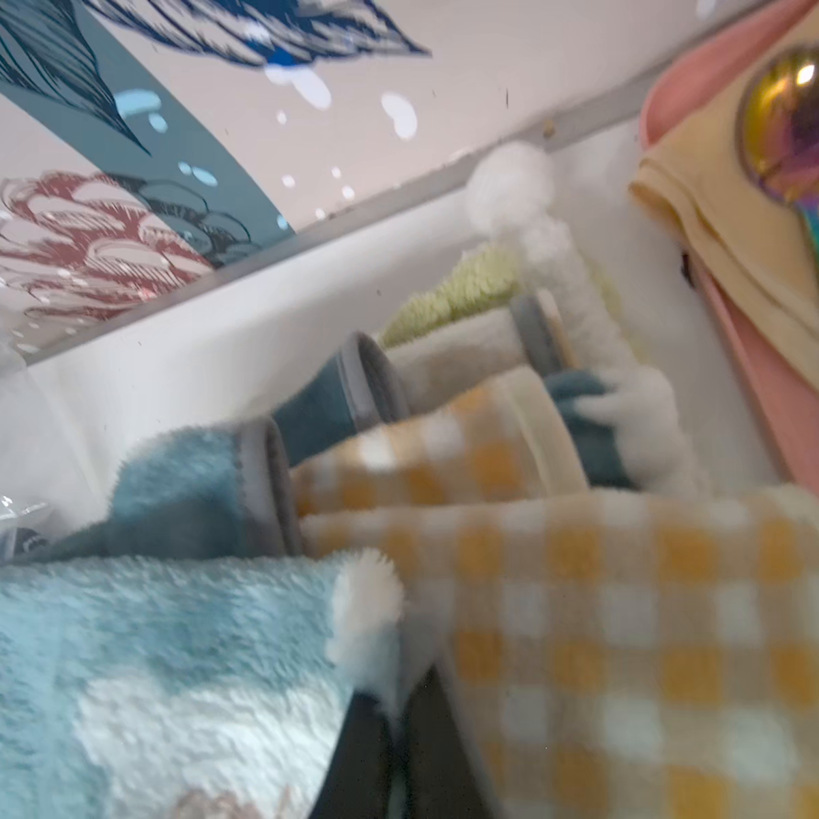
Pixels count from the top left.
Operator: For the longest reach from an image edge to the rainbow spoon at (817, 214), should the arm enter from the left or right edge?
Robot: left
Operator: Which vertical rule-of-thirds line is the yellow checked cloth at (619, 637) farther from: right or left?
Robot: left
Operator: Relative to the yellow checked cloth at (619, 637), is steering to the left a move toward or away from it?
Robot: away from
